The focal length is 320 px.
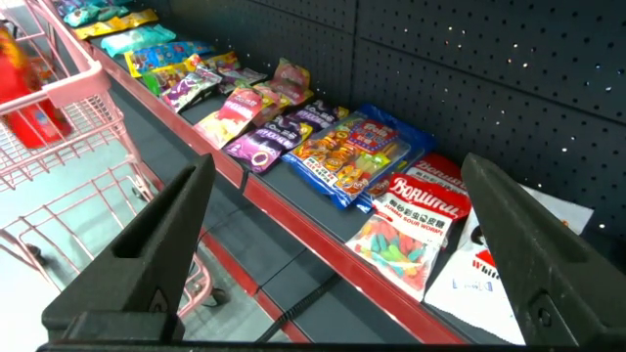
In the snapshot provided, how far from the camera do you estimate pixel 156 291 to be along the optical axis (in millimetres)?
79

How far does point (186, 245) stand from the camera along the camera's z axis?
0.097 meters

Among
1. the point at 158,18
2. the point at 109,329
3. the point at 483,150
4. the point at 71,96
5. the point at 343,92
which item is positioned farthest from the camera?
the point at 158,18

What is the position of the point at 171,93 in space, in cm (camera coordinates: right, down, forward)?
(-33.6, -20.0, 76.2)

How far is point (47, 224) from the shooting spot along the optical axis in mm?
1111

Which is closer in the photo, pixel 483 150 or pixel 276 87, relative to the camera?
pixel 483 150

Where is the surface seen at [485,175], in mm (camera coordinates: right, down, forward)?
(59, -1, 110)

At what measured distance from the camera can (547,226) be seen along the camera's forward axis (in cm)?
8.7

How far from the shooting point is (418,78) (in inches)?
22.54

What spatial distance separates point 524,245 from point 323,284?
31.71 inches

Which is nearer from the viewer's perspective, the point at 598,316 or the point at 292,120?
the point at 598,316

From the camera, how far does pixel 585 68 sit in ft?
1.318

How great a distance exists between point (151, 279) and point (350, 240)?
0.407 m

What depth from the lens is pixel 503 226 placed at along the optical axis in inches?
3.89

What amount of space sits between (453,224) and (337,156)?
0.213 m

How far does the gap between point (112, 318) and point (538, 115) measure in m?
0.556

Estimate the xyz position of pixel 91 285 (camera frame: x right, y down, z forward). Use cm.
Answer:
(-4.8, 2.3, 6.9)

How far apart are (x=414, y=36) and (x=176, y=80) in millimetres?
592

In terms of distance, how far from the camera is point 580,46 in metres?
0.394

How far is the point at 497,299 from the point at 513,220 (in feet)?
1.226

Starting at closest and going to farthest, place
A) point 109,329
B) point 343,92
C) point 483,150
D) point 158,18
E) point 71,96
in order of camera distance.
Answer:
point 109,329
point 71,96
point 483,150
point 343,92
point 158,18

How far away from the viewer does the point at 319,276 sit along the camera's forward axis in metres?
0.861

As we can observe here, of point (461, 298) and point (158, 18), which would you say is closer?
point (461, 298)
